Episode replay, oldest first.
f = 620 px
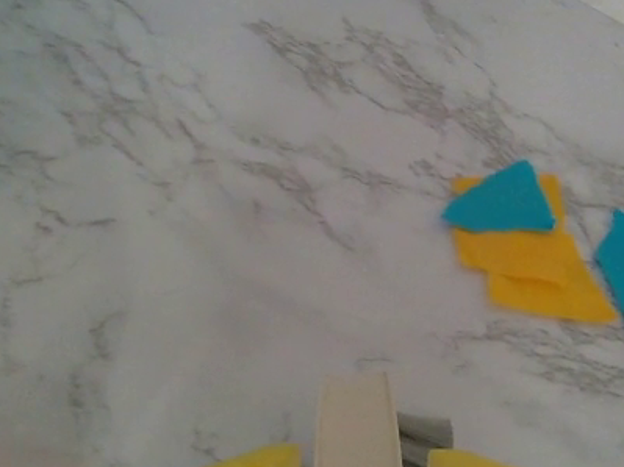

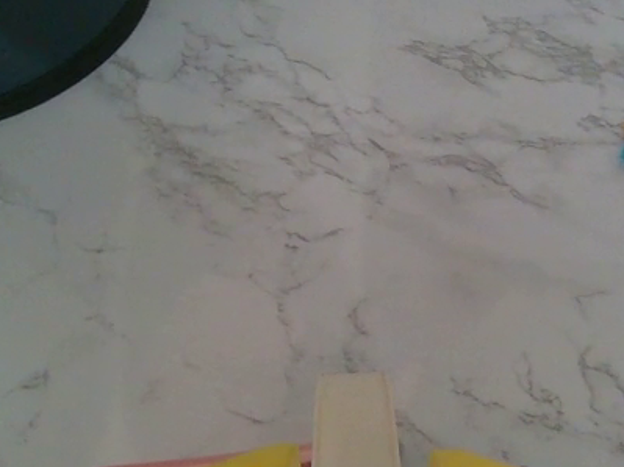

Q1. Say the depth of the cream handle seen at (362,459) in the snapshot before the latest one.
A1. 3.7 inches

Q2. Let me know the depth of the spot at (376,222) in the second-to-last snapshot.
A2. 11.2 inches

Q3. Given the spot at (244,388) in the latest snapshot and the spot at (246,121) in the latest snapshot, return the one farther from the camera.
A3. the spot at (246,121) in the latest snapshot

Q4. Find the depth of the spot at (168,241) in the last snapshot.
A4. 12.8 inches

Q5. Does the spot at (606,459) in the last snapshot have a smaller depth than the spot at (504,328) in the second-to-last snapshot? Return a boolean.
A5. true

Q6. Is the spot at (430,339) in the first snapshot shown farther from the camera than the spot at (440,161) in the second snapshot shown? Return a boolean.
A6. false

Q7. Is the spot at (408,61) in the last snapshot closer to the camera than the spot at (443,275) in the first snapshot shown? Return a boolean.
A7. false

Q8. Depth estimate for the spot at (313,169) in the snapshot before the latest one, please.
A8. 11.5 inches

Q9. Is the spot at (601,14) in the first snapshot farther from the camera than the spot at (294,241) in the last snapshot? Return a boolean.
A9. true

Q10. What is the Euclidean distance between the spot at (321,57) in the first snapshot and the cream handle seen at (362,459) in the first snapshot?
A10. 10.6 inches

